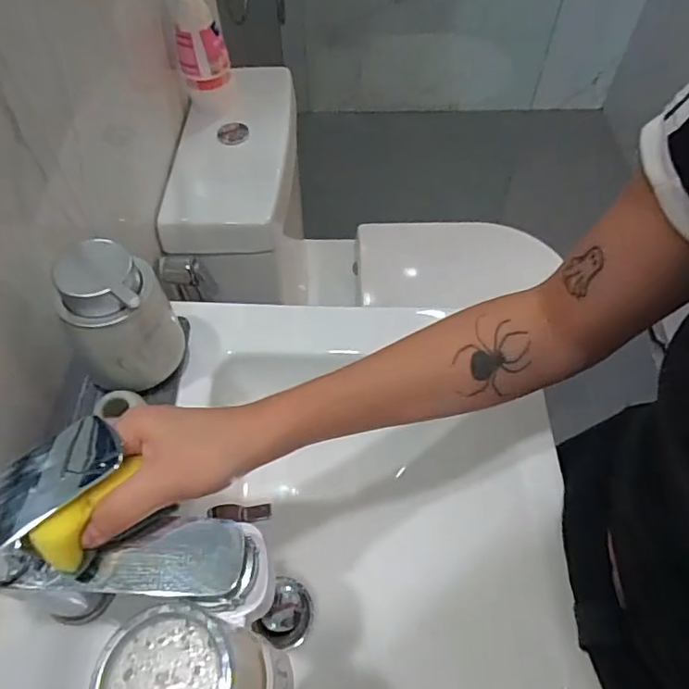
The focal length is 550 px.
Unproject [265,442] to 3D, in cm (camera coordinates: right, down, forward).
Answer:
(-4.7, 5.8, 32.9)

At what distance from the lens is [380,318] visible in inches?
22.59

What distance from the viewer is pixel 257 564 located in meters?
0.33

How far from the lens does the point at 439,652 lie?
46.0 cm

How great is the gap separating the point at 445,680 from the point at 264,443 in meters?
0.28

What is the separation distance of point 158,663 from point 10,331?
0.37 metres

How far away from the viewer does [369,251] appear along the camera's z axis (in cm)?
125.8

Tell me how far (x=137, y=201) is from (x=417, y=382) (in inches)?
22.80

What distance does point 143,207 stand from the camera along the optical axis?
0.77 m

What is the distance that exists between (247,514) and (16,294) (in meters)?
0.30

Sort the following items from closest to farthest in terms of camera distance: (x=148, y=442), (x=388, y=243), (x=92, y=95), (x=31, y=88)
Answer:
(x=148, y=442)
(x=31, y=88)
(x=92, y=95)
(x=388, y=243)

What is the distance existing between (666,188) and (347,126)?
2.11 metres

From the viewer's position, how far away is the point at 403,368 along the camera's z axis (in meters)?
0.36

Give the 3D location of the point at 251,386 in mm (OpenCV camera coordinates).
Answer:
(-95, 43, 561)

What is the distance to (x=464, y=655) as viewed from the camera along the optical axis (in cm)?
45.2

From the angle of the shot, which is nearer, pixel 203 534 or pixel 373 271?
pixel 203 534

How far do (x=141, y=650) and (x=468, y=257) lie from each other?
1.13 m

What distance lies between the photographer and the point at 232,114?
835mm

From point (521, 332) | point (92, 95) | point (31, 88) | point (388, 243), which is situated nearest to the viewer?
point (521, 332)

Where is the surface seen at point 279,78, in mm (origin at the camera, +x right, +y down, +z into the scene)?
(-110, -450, 930)

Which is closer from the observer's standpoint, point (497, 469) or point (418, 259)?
point (497, 469)

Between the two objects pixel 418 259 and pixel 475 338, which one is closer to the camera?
pixel 475 338

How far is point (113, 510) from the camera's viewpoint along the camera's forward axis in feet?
0.98
